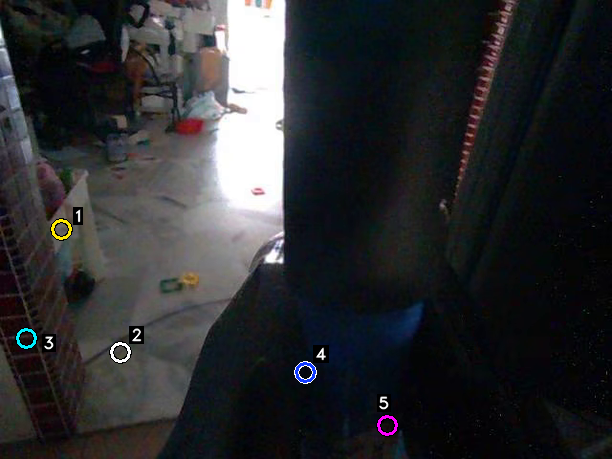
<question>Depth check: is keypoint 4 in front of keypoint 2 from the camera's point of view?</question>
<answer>Yes</answer>
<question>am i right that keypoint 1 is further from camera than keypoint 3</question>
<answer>Yes</answer>
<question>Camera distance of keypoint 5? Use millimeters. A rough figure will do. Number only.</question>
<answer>74</answer>
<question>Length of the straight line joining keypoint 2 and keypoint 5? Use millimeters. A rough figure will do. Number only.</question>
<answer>1168</answer>
